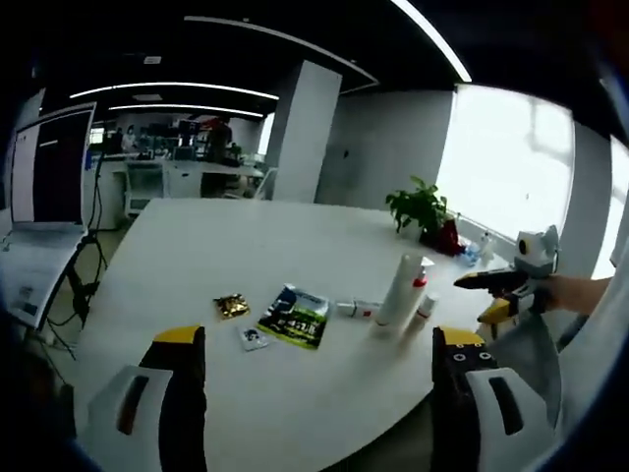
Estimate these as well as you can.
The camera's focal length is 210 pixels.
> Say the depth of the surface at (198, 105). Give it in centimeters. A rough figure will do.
395 centimeters
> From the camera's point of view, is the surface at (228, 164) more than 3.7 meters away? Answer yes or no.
no
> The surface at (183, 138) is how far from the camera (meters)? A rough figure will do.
3.65 meters
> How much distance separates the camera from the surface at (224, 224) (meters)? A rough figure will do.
0.74 meters
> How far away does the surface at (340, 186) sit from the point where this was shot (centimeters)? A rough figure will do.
368 centimeters
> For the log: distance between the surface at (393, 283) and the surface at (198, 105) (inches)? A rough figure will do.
235 inches
